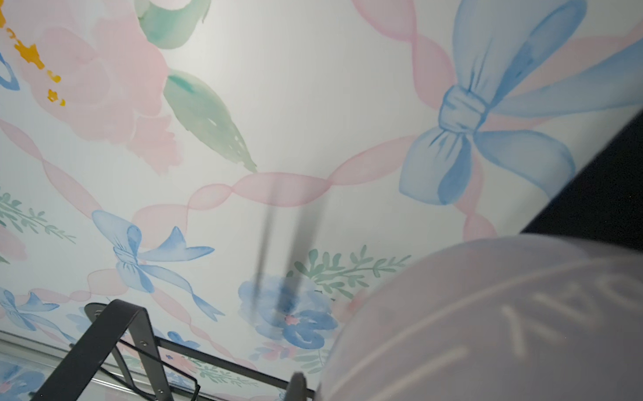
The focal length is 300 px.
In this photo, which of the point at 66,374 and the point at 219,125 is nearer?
the point at 66,374

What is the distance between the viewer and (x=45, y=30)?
23.3 centimetres

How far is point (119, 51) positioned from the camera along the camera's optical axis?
0.23 meters

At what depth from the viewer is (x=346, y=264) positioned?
11.78 inches

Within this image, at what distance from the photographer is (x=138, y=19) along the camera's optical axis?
0.699 feet

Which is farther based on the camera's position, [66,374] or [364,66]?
[364,66]

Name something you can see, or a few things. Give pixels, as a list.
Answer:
- lavender bowl (537, 362)

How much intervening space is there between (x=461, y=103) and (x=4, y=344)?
0.92m

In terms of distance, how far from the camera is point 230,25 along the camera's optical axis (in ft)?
0.66

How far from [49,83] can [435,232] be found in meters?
0.35

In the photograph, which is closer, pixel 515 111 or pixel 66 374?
pixel 66 374

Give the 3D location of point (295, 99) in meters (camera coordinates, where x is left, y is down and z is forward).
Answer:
(0.019, -0.067, 0.219)

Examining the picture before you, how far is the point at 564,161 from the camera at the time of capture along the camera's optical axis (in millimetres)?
198

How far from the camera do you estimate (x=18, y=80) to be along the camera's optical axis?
10.38 inches

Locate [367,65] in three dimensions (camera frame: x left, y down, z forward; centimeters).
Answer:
(-2.9, -8.0, 19.6)

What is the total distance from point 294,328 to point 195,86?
0.29 metres

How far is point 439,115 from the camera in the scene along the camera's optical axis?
0.661 ft

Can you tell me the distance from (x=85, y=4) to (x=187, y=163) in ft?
0.39
